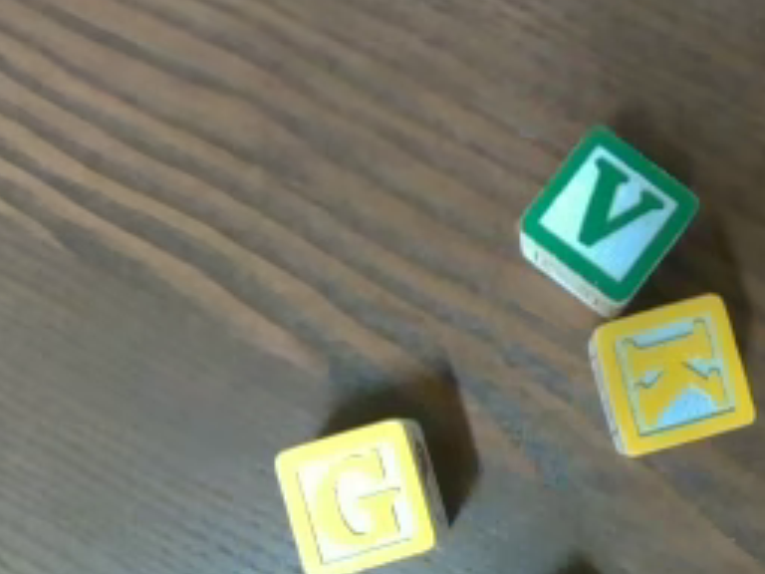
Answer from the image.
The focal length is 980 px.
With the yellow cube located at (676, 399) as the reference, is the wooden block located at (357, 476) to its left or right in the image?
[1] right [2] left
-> 2
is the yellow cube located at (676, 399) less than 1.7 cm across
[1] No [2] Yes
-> 1
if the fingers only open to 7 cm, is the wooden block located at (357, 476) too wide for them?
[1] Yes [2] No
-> 2
